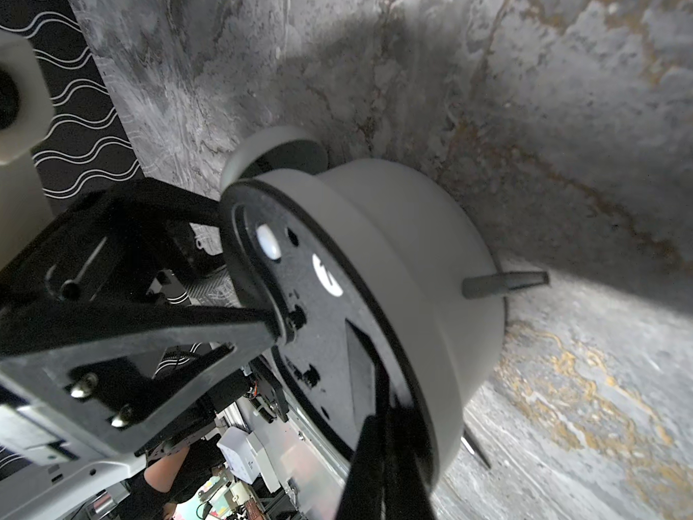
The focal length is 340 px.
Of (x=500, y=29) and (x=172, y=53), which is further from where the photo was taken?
(x=172, y=53)

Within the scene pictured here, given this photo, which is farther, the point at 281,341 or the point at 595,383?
the point at 281,341

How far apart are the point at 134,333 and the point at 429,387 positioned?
98mm

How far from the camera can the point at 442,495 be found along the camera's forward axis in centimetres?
6.7

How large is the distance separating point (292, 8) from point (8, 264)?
0.470ft

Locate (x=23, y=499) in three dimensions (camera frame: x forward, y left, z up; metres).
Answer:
(0.367, 0.294, -0.206)

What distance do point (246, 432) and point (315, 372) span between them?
33.96 inches

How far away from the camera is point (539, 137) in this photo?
8.3 cm

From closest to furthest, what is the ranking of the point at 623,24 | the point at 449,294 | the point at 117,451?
the point at 623,24 < the point at 449,294 < the point at 117,451

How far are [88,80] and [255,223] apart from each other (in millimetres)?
620

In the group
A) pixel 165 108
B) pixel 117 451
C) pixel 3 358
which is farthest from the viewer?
pixel 165 108

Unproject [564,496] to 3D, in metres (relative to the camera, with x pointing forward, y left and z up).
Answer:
(0.132, -0.088, -0.089)

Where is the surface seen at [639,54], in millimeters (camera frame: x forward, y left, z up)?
(61, -60, 39)

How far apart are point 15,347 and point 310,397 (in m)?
0.100

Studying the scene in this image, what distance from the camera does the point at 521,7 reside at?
74 millimetres

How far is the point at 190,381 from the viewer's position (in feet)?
0.479

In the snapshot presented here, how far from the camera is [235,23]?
175 millimetres

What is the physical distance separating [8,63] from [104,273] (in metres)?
0.080

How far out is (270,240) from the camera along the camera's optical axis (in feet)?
0.384

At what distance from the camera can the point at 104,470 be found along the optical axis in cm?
39.7

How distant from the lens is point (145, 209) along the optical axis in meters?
0.181

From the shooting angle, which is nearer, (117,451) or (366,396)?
(366,396)

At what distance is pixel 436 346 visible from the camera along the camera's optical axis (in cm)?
8.4
